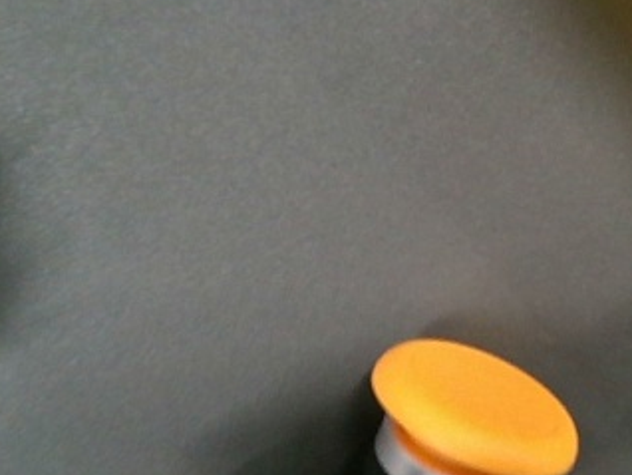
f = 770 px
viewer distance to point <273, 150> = 14.7 centimetres
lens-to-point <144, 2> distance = 14.4 centimetres
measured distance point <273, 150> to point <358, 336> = 4.0 centimetres
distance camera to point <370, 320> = 15.2 centimetres
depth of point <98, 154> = 15.0 centimetres
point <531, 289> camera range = 14.8 centimetres
